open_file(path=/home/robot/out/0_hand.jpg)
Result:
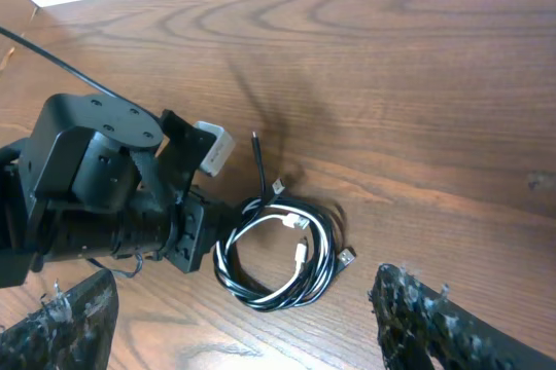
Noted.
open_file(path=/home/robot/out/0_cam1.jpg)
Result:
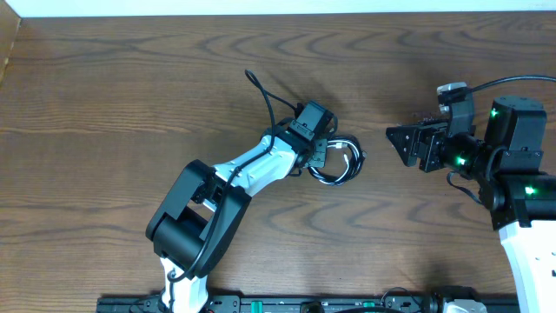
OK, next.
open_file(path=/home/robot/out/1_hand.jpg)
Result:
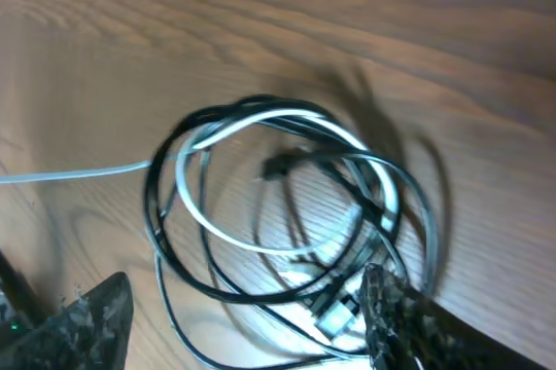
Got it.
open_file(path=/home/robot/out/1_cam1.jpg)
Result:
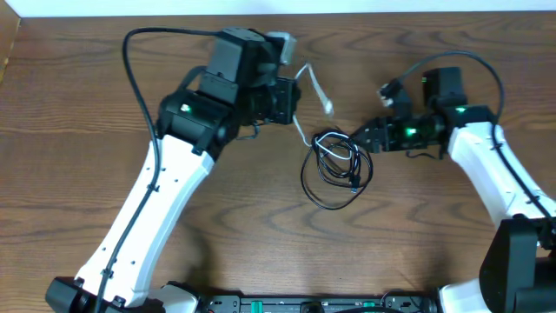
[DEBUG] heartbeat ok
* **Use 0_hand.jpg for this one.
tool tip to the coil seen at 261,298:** 25.7cm
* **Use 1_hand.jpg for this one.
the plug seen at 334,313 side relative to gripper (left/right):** right
